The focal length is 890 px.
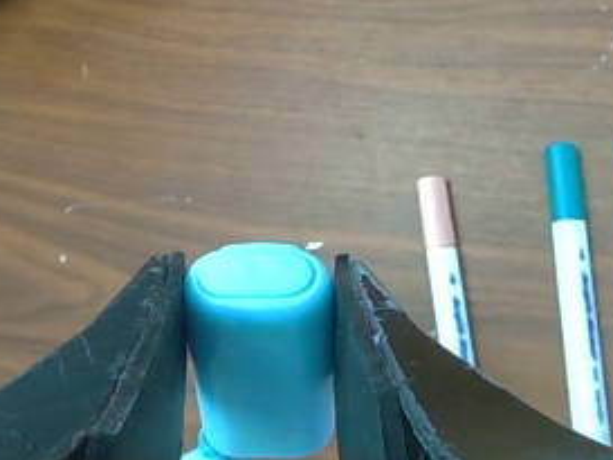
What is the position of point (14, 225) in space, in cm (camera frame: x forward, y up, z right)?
(48.9, 0.3, -16.4)

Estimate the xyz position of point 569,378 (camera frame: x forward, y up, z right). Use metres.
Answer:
(0.338, -0.055, 0.098)

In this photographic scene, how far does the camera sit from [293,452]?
158mm

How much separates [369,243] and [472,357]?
6.6cm

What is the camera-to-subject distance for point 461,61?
0.375m

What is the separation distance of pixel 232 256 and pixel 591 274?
0.776 feet

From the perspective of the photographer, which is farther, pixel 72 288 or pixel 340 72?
pixel 72 288

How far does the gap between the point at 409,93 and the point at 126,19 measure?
0.170 meters

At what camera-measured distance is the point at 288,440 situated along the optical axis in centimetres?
15.6

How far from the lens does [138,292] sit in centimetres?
12.7

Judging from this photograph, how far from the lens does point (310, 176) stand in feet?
1.326

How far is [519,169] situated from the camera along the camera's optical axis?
359 mm

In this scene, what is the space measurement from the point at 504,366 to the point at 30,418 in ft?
0.969

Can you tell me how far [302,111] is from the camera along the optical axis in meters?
0.409

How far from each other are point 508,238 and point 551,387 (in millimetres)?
59

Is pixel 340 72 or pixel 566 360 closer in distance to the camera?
pixel 566 360

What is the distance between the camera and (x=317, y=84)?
0.406 m

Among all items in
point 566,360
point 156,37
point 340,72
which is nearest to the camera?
point 566,360

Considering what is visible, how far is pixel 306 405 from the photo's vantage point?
14.8cm

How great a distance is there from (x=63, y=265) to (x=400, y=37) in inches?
8.52

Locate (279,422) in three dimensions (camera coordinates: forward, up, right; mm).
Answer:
(151, -32, -5)

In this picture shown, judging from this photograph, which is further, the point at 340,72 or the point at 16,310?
the point at 16,310

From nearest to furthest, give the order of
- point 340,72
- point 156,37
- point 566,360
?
1. point 566,360
2. point 340,72
3. point 156,37
